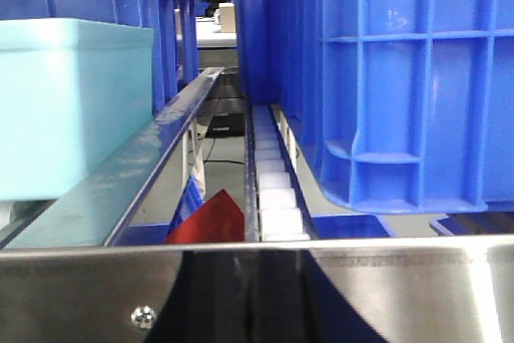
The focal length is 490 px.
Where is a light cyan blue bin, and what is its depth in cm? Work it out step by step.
Position in the image: (30, 100)
Edges: (38, 19), (38, 199)
Size in pixels = 199 - 19 = 180 px
Actual size ≈ 10.0 cm
Distance from the camera = focal length · actual size / size in pixels = 490 · 10.0 / 180 = 27.2 cm
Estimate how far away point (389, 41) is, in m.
0.222
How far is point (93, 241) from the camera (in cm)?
21.9
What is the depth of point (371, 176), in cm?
24.2
